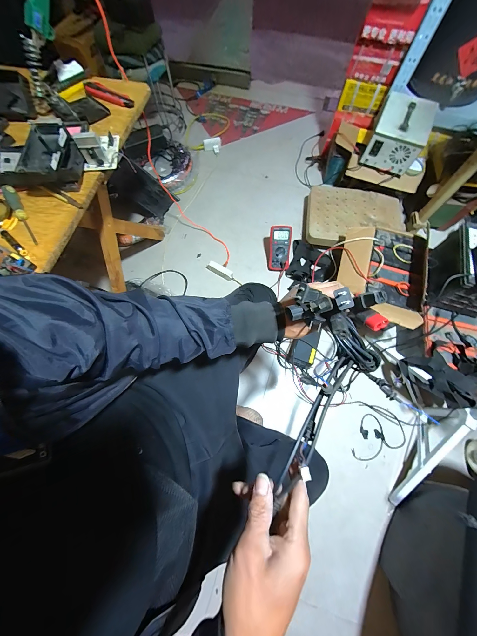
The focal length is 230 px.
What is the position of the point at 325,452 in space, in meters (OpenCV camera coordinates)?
(0.312, 0.481, 0.817)

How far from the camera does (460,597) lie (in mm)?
456

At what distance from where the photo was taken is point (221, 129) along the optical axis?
4.388 feet

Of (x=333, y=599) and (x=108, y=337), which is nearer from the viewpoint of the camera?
(x=108, y=337)

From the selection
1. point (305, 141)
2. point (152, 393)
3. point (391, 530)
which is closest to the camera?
point (152, 393)

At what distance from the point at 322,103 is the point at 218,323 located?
1.719 metres

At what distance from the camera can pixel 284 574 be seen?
20.2 centimetres

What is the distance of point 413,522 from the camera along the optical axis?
0.655 meters

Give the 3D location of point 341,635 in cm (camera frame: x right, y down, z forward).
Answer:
(29.0, 89.4, 64.1)

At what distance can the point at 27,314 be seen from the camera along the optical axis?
205 millimetres

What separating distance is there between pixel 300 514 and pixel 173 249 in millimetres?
1068

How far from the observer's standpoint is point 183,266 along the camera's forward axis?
1.049 m

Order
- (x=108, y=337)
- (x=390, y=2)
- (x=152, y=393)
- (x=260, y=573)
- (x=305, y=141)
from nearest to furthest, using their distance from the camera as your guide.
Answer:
(x=260, y=573)
(x=108, y=337)
(x=152, y=393)
(x=390, y=2)
(x=305, y=141)

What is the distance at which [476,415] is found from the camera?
61.8 cm

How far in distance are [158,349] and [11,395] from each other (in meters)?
0.158

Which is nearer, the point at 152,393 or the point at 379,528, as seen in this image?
the point at 152,393

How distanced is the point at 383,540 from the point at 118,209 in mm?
1717

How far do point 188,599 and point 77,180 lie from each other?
749mm

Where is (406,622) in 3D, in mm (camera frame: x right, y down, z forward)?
(419, 759, 568)

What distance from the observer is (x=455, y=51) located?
0.808 m

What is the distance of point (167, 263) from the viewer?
1.059 meters

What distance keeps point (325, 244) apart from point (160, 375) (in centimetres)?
88.6
